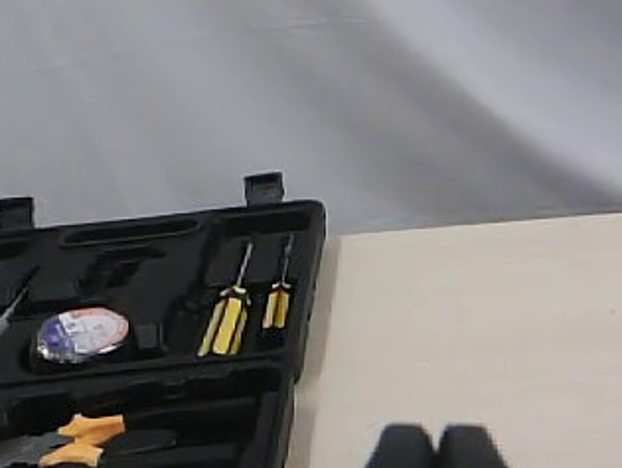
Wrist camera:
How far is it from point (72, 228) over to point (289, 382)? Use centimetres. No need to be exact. 31 cm
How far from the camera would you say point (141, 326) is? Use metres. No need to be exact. 0.59 m
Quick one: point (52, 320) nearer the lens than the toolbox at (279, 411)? no
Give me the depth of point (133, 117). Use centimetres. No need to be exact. 102 cm
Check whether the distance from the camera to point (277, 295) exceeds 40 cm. yes
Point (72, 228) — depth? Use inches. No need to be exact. 30 in
